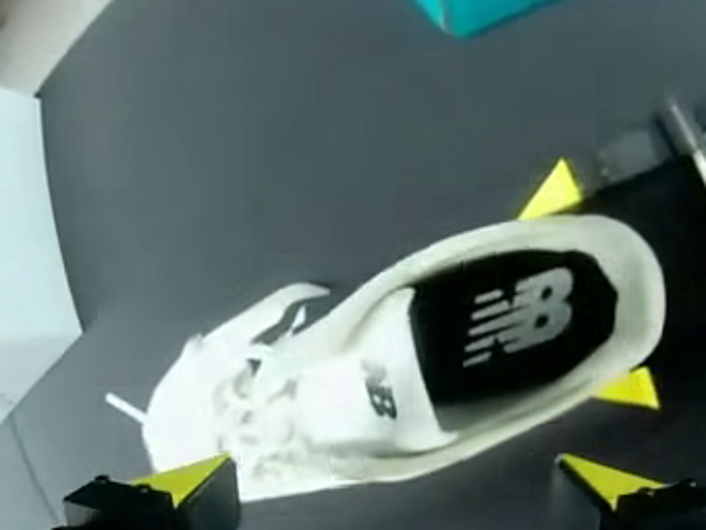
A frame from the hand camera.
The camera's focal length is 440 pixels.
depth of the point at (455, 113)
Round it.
About 24 cm
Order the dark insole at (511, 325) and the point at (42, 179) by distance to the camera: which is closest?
The dark insole at (511, 325)
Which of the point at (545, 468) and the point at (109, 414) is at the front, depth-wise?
The point at (545, 468)
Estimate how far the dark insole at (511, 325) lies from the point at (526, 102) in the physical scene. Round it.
About 13 cm
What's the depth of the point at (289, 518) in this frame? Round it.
About 26 cm
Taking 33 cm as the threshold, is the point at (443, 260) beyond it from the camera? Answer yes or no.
No
